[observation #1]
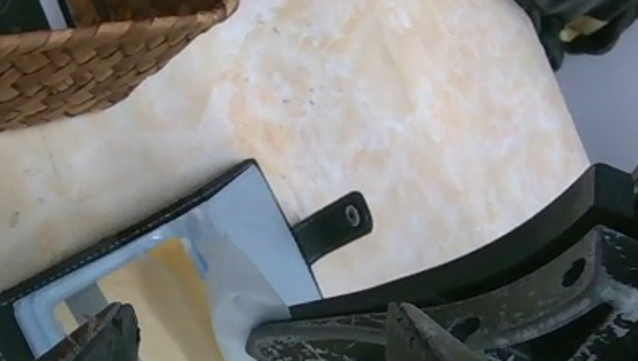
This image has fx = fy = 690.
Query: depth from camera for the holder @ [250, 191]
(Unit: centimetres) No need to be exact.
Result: Around 31 cm.
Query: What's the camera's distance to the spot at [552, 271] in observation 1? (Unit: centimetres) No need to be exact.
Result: Around 17 cm.
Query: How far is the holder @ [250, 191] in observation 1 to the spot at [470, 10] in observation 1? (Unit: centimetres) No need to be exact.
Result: Around 32 cm.
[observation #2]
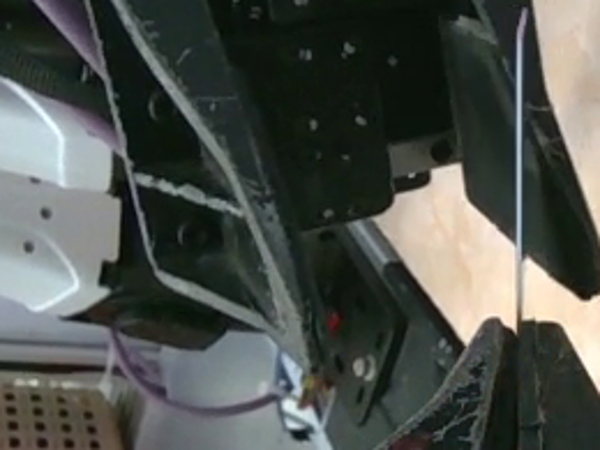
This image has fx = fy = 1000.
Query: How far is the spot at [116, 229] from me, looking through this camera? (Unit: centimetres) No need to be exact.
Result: Around 52 cm.
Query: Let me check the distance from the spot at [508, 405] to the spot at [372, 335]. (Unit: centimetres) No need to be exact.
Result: Around 45 cm.
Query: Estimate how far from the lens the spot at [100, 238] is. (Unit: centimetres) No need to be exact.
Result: Around 52 cm.
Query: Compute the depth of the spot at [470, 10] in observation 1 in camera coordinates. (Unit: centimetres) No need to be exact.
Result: Around 56 cm.
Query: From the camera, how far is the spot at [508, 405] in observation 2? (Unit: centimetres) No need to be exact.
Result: Around 11 cm.
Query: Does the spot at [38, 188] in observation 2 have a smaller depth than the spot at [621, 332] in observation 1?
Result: Nope.
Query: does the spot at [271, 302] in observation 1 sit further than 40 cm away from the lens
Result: Nope.
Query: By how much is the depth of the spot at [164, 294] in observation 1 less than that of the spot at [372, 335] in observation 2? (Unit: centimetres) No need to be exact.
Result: 29 cm.
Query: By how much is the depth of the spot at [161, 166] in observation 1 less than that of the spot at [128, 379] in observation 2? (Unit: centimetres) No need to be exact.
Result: 69 cm.
